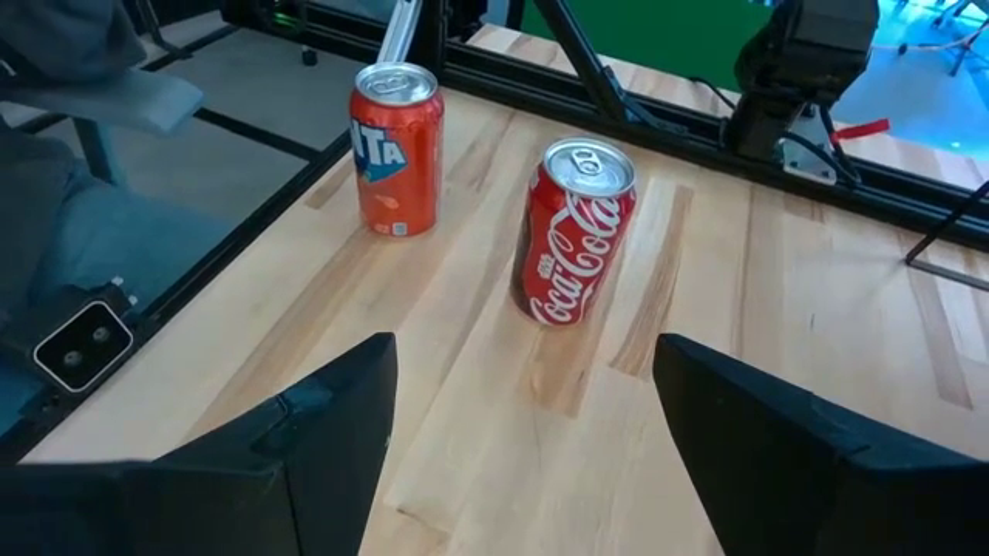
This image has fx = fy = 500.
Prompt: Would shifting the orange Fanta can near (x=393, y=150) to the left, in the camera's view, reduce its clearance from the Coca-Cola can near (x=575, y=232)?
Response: no

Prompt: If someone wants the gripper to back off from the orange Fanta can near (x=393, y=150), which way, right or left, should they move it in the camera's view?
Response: right

